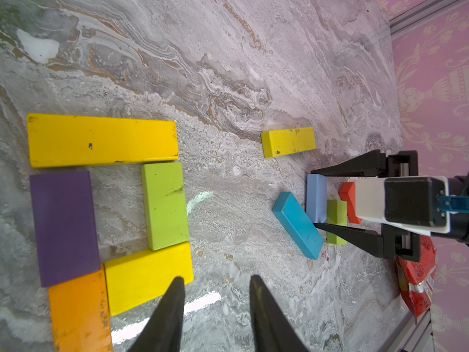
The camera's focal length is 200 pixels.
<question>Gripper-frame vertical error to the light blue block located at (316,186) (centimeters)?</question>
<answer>down by 4.4 cm</answer>
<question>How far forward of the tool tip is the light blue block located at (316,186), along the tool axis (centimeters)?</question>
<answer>16.3 cm</answer>
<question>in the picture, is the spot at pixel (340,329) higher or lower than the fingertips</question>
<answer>lower</answer>
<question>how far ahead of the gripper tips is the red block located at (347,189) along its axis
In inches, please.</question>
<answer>8.1 in</answer>
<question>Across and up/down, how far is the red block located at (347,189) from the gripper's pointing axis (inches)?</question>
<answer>right by 8.2 in and down by 3.0 in</answer>
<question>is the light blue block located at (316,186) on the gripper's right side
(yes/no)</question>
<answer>yes</answer>
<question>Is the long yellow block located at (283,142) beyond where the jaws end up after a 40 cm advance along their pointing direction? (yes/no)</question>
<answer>no</answer>
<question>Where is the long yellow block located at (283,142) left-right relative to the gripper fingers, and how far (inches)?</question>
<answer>right by 3.1 in</answer>
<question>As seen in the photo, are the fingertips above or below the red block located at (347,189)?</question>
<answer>below</answer>
